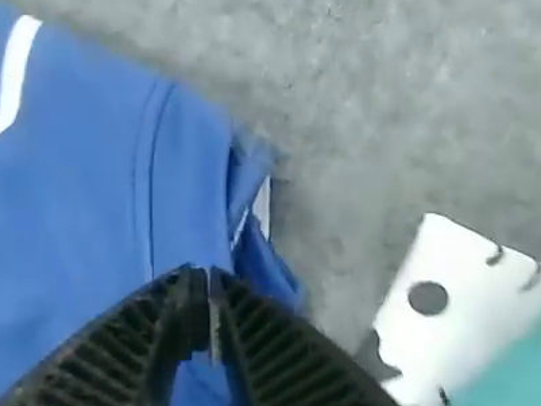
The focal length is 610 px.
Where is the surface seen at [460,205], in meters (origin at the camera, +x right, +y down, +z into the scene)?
(0.054, 0.001, 0.179)

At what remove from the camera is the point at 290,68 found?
16.7cm

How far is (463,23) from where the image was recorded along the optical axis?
0.170 meters

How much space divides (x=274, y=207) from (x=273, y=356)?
0.232ft

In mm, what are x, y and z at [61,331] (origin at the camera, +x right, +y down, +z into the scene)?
(-53, 33, 155)

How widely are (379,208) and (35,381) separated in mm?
109

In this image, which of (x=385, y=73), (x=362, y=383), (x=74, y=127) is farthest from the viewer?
(x=385, y=73)

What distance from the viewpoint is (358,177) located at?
17.4 cm

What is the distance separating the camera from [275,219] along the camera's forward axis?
0.173 metres

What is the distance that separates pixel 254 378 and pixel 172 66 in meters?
0.093

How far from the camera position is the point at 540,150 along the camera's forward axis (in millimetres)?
179

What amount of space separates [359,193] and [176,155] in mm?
55

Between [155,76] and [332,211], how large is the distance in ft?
0.205

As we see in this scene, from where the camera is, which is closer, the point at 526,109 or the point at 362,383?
the point at 362,383

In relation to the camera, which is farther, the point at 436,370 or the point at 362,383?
the point at 436,370

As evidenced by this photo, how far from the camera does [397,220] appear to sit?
17.8 centimetres

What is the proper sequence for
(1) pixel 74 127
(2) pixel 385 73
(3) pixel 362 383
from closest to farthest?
1. (3) pixel 362 383
2. (1) pixel 74 127
3. (2) pixel 385 73

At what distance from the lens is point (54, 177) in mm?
152

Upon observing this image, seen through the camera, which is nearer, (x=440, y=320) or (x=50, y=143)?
(x=50, y=143)

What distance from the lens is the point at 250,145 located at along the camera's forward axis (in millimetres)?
169

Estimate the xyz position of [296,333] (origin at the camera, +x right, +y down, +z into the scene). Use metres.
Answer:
(0.005, 0.024, 0.113)

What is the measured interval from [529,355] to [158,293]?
0.320 feet

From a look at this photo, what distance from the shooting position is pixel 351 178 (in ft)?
0.570
